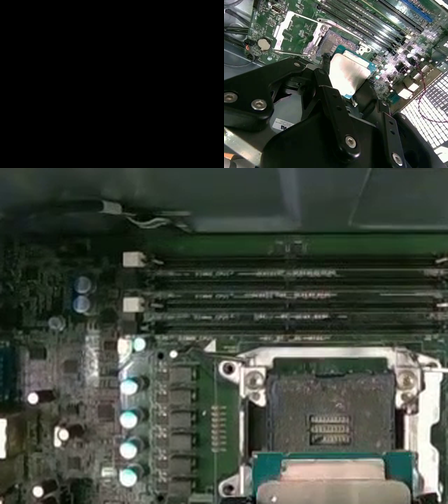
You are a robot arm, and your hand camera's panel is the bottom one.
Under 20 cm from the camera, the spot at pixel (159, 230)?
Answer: no
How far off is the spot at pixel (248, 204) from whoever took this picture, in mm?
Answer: about 212 mm
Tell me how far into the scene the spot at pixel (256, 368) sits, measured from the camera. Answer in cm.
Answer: about 25.6 cm
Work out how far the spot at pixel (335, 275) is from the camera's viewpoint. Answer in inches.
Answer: about 9.9 in
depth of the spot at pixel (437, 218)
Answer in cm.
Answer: about 22.5 cm
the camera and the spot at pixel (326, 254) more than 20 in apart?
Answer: no
